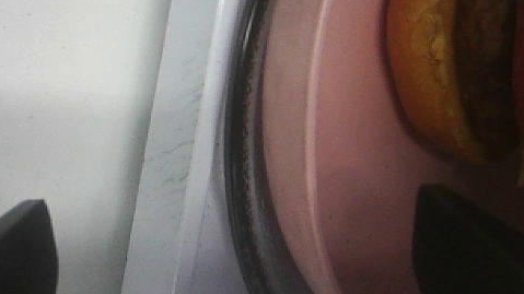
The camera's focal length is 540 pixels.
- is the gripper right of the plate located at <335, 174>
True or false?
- false
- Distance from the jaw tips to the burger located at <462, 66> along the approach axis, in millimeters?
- Estimated 66 millimeters.
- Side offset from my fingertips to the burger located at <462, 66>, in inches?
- It's 3.1 inches right.
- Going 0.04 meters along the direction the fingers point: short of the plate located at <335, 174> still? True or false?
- true
